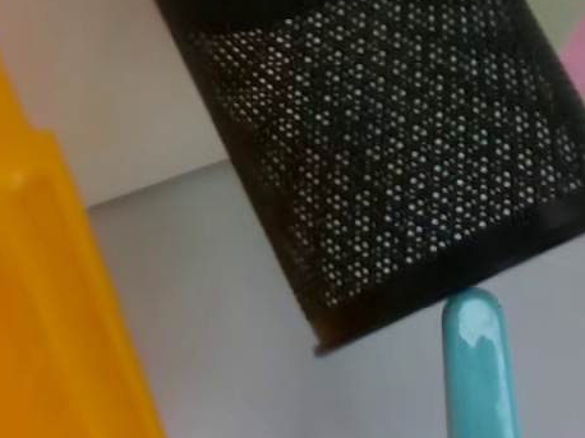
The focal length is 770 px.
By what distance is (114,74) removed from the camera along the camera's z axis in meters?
0.243

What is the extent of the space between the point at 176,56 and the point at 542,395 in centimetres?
27.6

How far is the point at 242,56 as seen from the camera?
0.175m

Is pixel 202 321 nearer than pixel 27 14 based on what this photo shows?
No

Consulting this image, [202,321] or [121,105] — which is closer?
[121,105]

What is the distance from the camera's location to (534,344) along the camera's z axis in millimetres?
418

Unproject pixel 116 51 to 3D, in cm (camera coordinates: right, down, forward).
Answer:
(-5.2, -5.0, 23.0)

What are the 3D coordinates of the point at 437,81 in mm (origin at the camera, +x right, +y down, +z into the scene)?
(30, -29, 160)

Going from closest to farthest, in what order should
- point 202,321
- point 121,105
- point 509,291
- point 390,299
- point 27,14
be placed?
1. point 390,299
2. point 27,14
3. point 121,105
4. point 202,321
5. point 509,291

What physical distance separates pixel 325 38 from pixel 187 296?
22.4cm

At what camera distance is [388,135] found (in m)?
0.158

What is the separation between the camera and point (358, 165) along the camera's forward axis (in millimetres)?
160

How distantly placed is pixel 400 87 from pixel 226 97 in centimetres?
4.4

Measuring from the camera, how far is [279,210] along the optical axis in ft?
0.568

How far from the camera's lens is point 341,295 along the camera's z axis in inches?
6.41

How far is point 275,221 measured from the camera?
0.176 m

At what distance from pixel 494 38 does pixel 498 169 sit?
0.095ft

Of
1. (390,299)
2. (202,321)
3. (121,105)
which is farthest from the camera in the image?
(202,321)

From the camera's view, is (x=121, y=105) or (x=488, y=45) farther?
(x=121, y=105)

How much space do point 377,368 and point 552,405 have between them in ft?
0.334

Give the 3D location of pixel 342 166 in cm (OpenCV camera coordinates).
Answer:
(1.1, -1.1, 16.1)

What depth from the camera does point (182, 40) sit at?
193 millimetres

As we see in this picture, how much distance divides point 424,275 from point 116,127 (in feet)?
0.536
